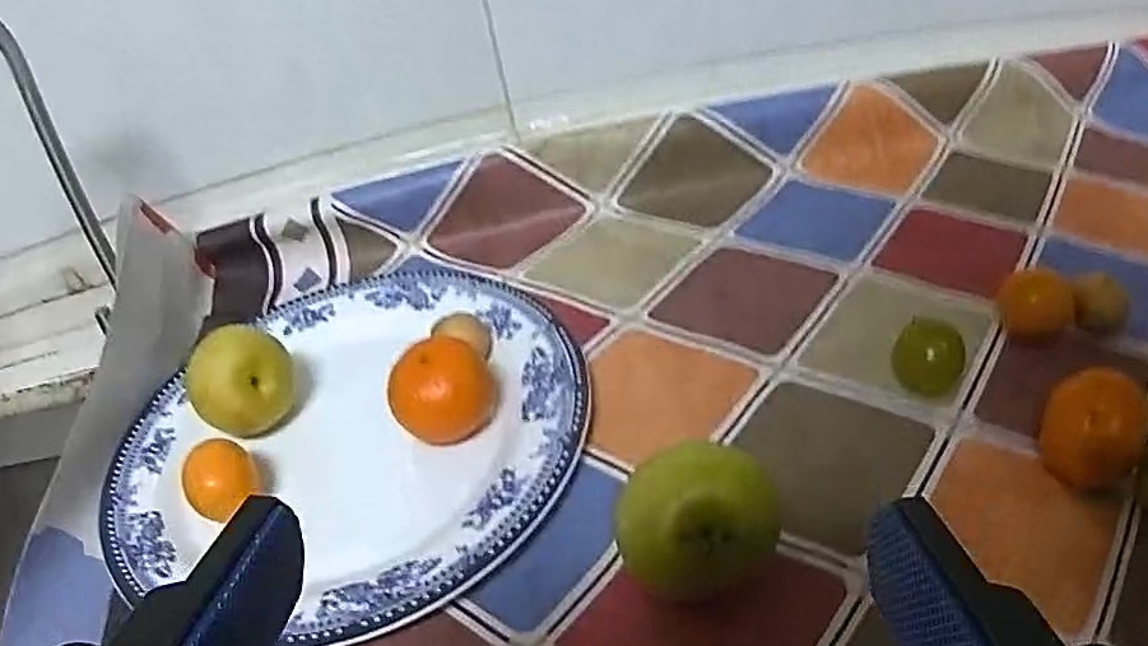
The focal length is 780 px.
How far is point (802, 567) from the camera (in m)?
0.23
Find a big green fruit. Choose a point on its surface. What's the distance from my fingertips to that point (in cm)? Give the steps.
Where the fingertips would meet: at (583, 496), depth ≈ 13.1 cm
Big green fruit: at (696, 516), depth ≈ 20.8 cm
Ahead = object depth − fingertip depth = 20.8 − 13.1 = 7.7 cm
Right of the fingertips ≈ 3.1 cm
Down from the fingertips ≈ 2.7 cm
Straight-line distance = √(ahead² + right² + down²) = √(7.7² + 3.1² + 2.7²) = 8.7 cm
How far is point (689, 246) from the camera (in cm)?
39.1
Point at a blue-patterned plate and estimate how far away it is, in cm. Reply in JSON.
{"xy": [405, 521], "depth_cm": 27.1}
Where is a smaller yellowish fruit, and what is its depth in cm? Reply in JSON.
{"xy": [449, 326], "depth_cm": 33.0}
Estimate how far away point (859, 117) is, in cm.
42.6
